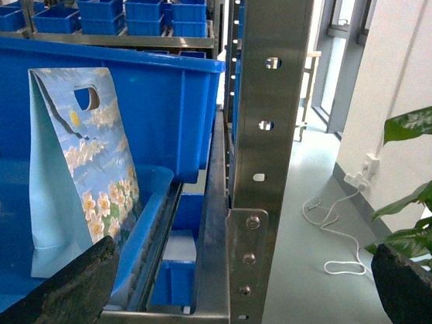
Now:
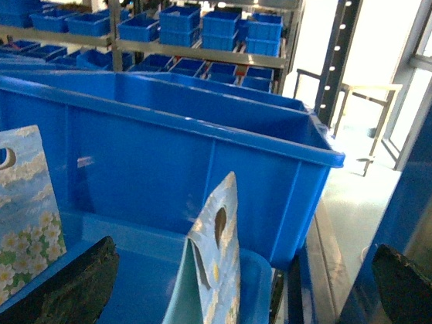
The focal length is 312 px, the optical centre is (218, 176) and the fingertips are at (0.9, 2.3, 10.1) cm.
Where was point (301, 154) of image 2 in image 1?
[181, 63]
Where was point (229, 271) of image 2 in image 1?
[113, 151]
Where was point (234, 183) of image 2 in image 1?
[108, 76]
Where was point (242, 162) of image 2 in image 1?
[135, 82]
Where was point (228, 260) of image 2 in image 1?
[109, 139]
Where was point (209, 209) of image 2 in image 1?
[66, 73]
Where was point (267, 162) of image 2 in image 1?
[156, 78]
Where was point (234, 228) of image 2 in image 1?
[116, 119]
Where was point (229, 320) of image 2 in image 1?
[116, 192]
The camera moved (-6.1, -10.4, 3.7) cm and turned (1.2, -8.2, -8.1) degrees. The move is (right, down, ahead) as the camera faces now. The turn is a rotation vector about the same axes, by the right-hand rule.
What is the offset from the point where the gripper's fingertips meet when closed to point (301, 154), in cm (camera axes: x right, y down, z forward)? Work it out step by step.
Match in image 1: (181, 63)
Lens distortion: small
With the camera's turn undone = (181, 63) rotated by (-1.2, 8.2, 8.1) degrees = (241, 70)
Shift in y = 70 - 154 = -84 px
Pixels from centre = 70 - 176 = -106 px
Depth = (focal length * move down - pixels from centre * move ahead) / shift = (312 * (-10.4) - (-106) * 3.7) / (-84) = (-3244.8 - (-392.2)) / (-84) = -2852.6 / (-84) = 34.0 cm
Right of the camera = (x - centre x) * depth / focal length = (301 - 218) * 34.0 / 312 = 9.0 cm
Down from the camera = (y - centre y) * depth / focal length = (154 - 176) * 34.0 / 312 = -2.4 cm
Offset = (right, down, depth) - fingertips = (9.0, -2.4, 34.0) - (0.9, 2.3, 10.1) = (8.1, -4.7, 23.9) cm
Would closing now pinch that exact spot? no
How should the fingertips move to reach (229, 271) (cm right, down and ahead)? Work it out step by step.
Match in image 1: (113, 151)
Lens distortion: small
With the camera's turn undone = (113, 151) rotated by (-1.2, 8.2, 8.1) degrees = (165, 147)
Shift in y = 147 - 271 = -124 px
Pixels from centre = 147 - 176 = -29 px
Depth = (focal length * move down - pixels from centre * move ahead) / shift = (312 * (-10.4) - (-29) * 3.7) / (-124) = (-3244.8 - (-107.3)) / (-124) = -3137.5 / (-124) = 25.3 cm
Right of the camera = (x - centre x) * depth / focal length = (229 - 218) * 25.3 / 312 = 0.9 cm
Down from the camera = (y - centre y) * depth / focal length = (271 - 176) * 25.3 / 312 = 7.7 cm
Offset = (right, down, depth) - fingertips = (0.9, 7.7, 25.3) - (0.9, 2.3, 10.1) = (0.0, 5.4, 15.2) cm
Would closing now pinch that exact spot? no
